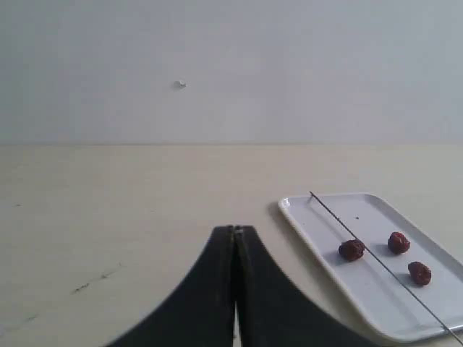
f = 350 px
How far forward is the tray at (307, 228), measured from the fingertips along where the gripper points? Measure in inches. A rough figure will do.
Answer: about 13 inches
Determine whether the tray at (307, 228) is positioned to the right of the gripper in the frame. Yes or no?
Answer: yes
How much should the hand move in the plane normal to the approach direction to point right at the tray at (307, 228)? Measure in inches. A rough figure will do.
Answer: right by 4 inches, then down by 8 inches
